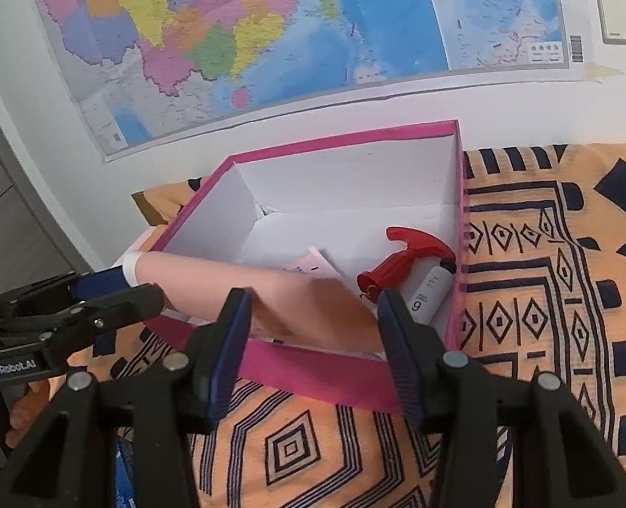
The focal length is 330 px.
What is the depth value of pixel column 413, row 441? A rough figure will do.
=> 0.20 metres or so.
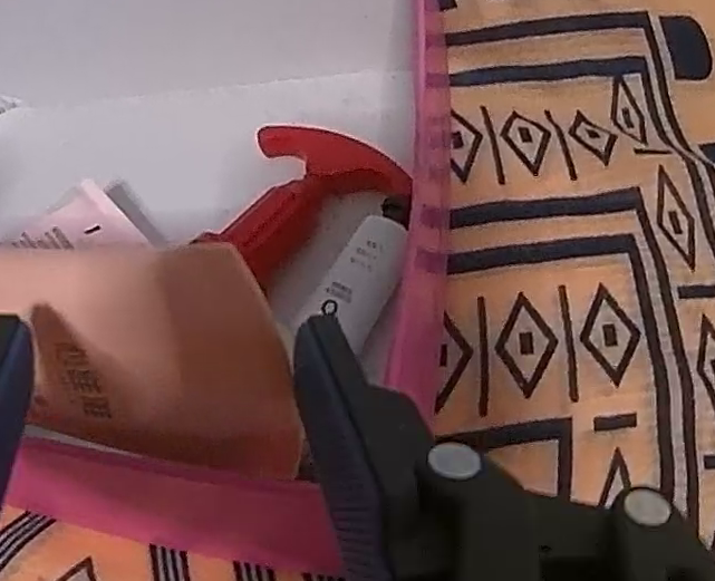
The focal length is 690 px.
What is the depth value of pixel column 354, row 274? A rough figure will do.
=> 0.25 metres or so.
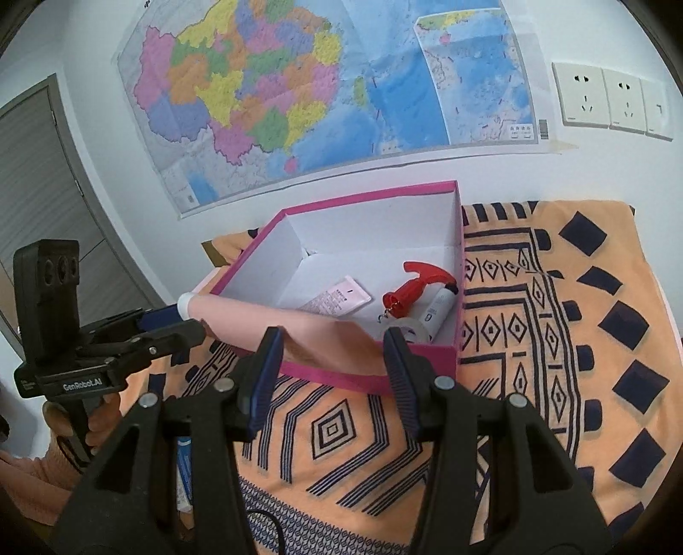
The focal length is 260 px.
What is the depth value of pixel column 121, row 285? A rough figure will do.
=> 1.10 metres or so.
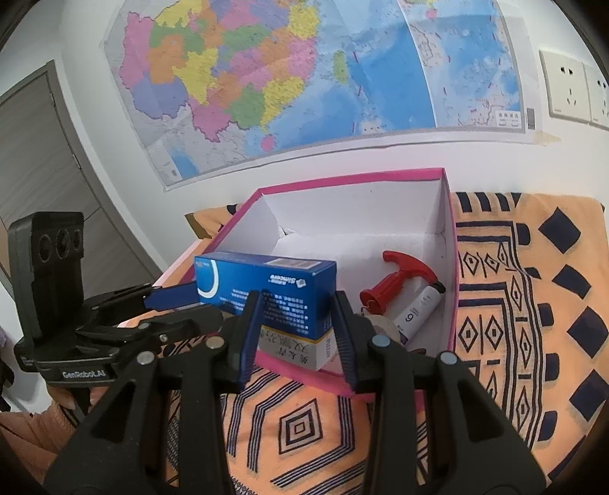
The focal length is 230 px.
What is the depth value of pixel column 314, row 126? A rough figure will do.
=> 0.32 metres or so.
